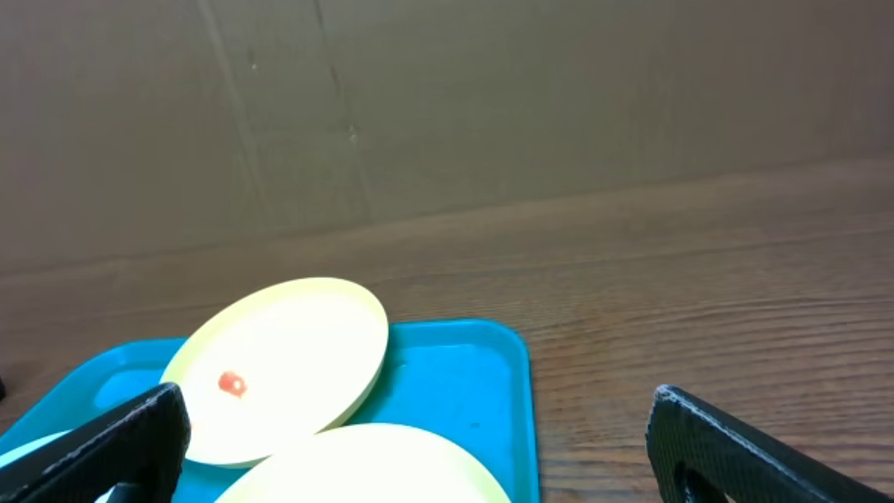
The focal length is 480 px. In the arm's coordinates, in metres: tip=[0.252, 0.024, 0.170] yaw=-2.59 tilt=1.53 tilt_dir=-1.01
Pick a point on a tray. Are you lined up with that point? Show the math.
Tray: at (454, 385)
Where the gripper would land if lowered straight down: below the picture
Gap right in the picture ≈ -0.010 m
Gap up in the picture ≈ 0.195 m
Picture right, in the arm's axes = (cos(yaw), sin(yaw)) = (cos(-2.59), sin(-2.59)) = (-0.852, -0.524)
Picture up, in the arm's axes = (-sin(yaw), cos(yaw)) = (0.524, -0.852)
Move = gap right × picture right + gap up × picture up = -0.010 × (-0.852, -0.524) + 0.195 × (0.524, -0.852) = (0.111, -0.161) m
Target = tip + move = (0.252, 0.024) + (0.111, -0.161) = (0.363, -0.137) m
Distance to move = √(0.111² + (-0.161)²) = 0.196 m
Lined up (within 0.02 m)? 0.196 ≥ 0.02, so no
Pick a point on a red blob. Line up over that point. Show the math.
Red blob: at (230, 382)
Where the gripper would land if lowered straight down: below the picture
Gap right in the picture ≈ -0.191 m
Gap up in the picture ≈ 0.223 m
Picture right, in the arm's axes = (cos(yaw), sin(yaw)) = (cos(-2.59), sin(-2.59)) = (-0.852, -0.524)
Picture up, in the arm's axes = (-sin(yaw), cos(yaw)) = (0.524, -0.852)
Move = gap right × picture right + gap up × picture up = -0.191 × (-0.852, -0.524) + 0.223 × (0.524, -0.852) = (0.280, -0.090) m
Target = tip + move = (0.252, 0.024) + (0.280, -0.090) = (0.532, -0.066) m
Distance to move = √(0.280² + (-0.090)²) = 0.294 m
Already lined up (within 0.02 m)? 0.294 ≥ 0.02, so no
